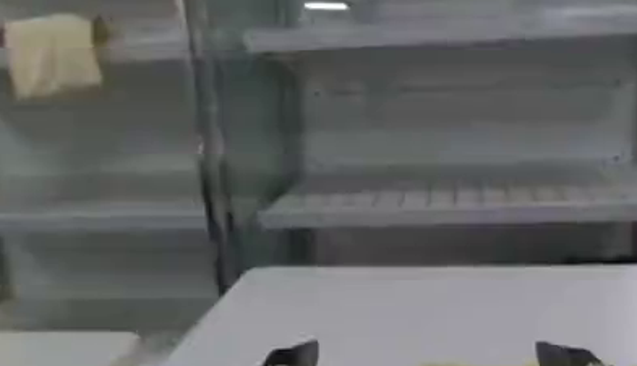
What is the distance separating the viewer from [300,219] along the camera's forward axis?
115.3 centimetres

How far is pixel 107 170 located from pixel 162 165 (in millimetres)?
169

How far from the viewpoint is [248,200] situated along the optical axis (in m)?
1.156

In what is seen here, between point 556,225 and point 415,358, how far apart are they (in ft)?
3.505

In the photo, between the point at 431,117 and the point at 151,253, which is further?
the point at 151,253

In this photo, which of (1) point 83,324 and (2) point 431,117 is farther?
(1) point 83,324

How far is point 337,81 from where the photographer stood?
56.59 inches

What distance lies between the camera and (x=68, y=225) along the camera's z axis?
1.286 metres

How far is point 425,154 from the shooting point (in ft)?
4.661

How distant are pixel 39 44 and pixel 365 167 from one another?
30.53 inches

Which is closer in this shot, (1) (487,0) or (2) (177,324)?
(1) (487,0)

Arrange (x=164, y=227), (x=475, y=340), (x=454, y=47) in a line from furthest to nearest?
1. (x=454, y=47)
2. (x=164, y=227)
3. (x=475, y=340)

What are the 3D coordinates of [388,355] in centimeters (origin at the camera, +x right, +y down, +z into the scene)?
(6.0, 14.9, 45.0)

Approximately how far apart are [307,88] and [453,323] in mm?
1055

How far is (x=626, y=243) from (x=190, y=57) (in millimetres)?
1152

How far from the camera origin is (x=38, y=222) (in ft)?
4.287

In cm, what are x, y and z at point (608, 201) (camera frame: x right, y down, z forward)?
(58.6, 3.6, 101.1)

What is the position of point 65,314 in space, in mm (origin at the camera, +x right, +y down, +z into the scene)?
(-718, 383, 1628)

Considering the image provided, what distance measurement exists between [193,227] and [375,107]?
561 mm

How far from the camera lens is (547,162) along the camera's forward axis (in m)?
1.351

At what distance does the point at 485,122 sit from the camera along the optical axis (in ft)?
4.495

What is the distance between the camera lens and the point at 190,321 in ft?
4.894

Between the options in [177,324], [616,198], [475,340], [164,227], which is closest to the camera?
[475,340]
